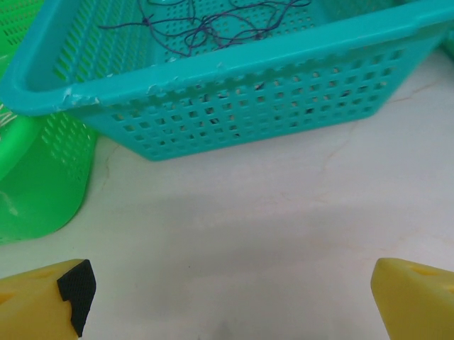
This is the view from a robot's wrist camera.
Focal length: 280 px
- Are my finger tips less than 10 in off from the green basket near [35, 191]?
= yes
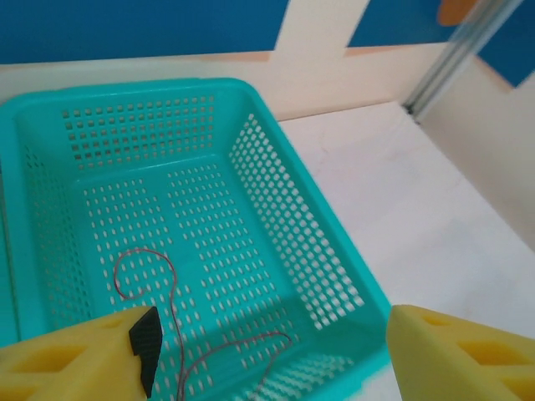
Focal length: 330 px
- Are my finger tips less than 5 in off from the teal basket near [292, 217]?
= no
